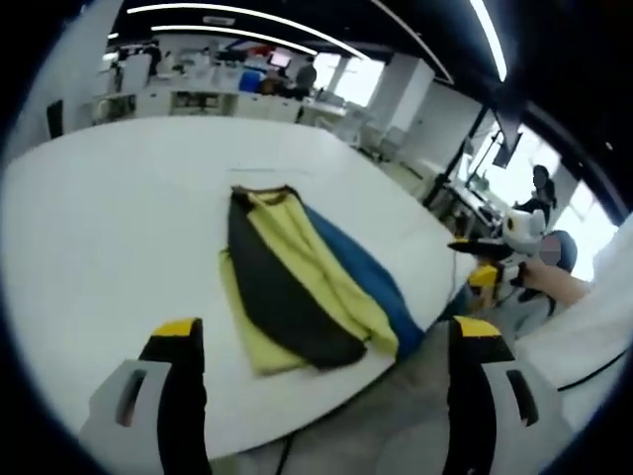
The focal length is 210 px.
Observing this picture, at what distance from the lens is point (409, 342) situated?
0.300 m

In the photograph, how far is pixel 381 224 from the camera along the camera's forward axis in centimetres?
58.5

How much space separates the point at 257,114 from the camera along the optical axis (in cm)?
204.9

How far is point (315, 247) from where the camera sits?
0.390 metres

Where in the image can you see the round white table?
[109, 228]

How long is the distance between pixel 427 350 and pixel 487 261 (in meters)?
0.201

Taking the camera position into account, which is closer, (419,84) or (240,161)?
(240,161)

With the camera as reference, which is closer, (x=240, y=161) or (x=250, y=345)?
(x=250, y=345)

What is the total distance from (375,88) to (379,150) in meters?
2.973

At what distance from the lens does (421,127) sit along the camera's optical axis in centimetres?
431.3

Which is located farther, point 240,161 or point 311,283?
point 240,161

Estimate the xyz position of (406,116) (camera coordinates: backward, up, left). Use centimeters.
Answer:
(-376.2, 248.8, -175.6)

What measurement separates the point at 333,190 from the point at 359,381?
0.519 meters

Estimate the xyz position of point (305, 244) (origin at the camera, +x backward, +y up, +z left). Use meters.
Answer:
(-0.391, -0.023, 0.037)

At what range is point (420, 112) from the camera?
4221 mm

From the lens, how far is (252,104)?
1.935 metres

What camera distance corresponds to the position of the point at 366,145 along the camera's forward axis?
343.8 centimetres

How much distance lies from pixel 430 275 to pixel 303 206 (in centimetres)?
36.6
